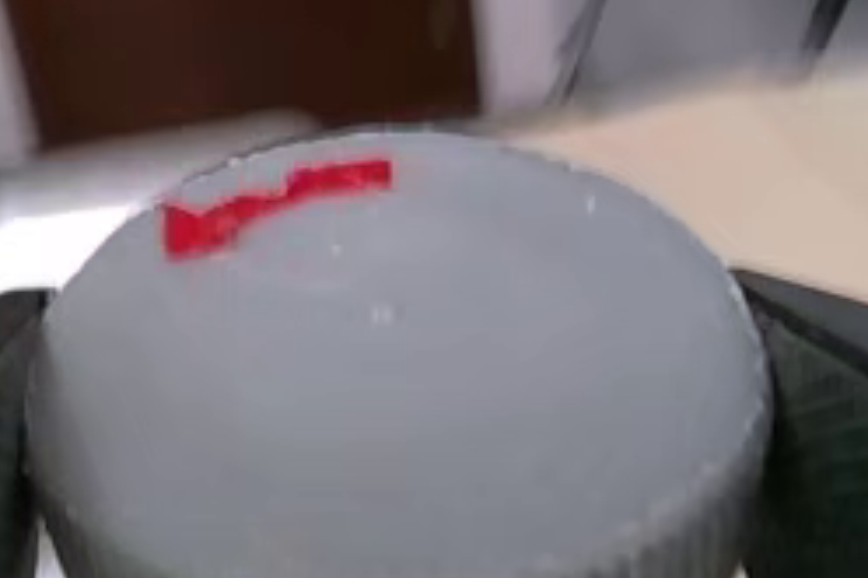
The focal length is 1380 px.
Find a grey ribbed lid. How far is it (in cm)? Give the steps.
Pixel: (400, 453)
Edge pixels: (29, 429), (764, 429)
Apparent span = 764 - 29 = 735 px
Actual span ≈ 4.7 cm
Distance = focal length · actual span / apparent span = 1380 · 4.7 / 735 = 8.8 cm
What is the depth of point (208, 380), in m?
0.09
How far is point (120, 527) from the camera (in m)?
0.08
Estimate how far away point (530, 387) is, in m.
0.09
